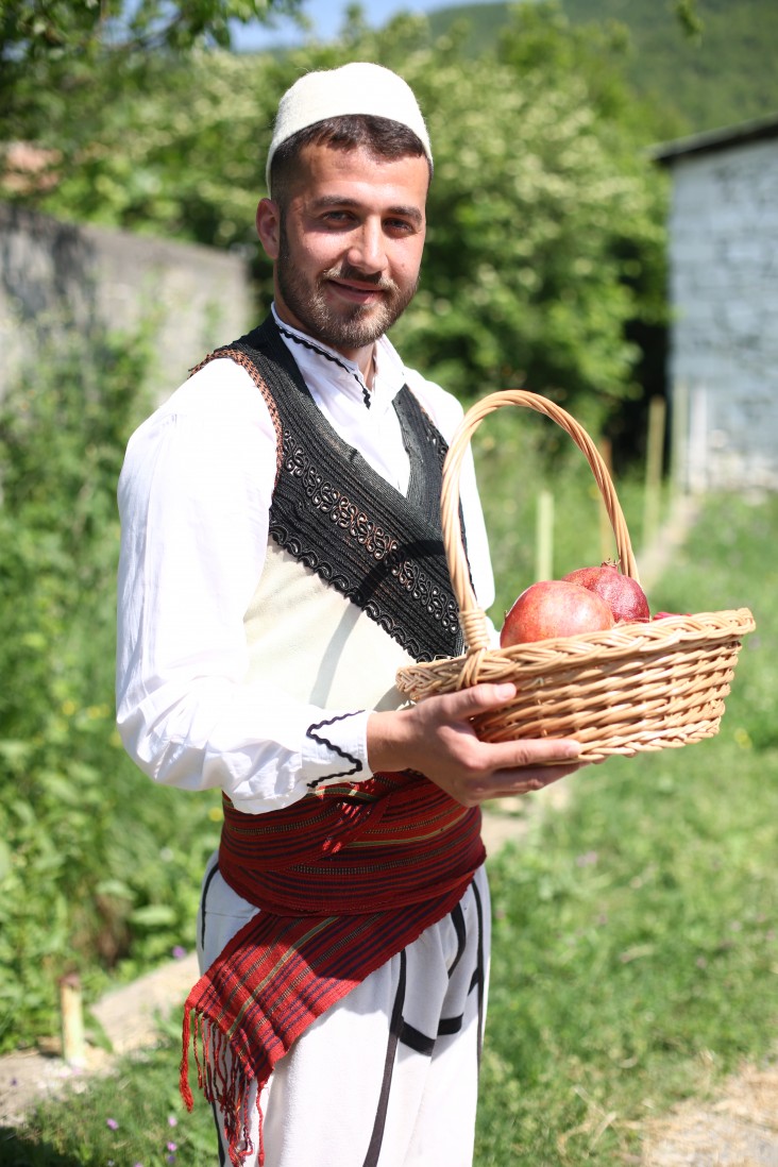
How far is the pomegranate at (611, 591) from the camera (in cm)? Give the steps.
Edge pixels: (585, 567), (649, 620)
True size ≈ 11.7 cm
Size in the image = √((649 − 585)² + (620 − 567)²) = 83 px
Focal length ≈ 1080 px
Distance from the camera = focal length × true size / size in the image = 1080 × 11.7 / 83 = 152.2 cm
